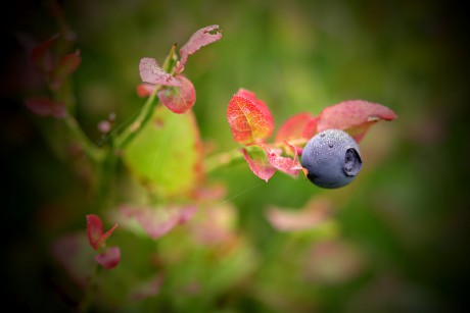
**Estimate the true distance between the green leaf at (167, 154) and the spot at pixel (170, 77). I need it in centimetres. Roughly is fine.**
2 centimetres

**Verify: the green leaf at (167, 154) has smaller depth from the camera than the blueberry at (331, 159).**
No

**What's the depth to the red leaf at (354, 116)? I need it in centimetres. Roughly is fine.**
9 centimetres

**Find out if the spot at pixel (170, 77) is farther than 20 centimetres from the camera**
No

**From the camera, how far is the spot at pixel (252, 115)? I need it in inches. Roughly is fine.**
3 inches

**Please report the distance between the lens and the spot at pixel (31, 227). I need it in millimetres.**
139 millimetres

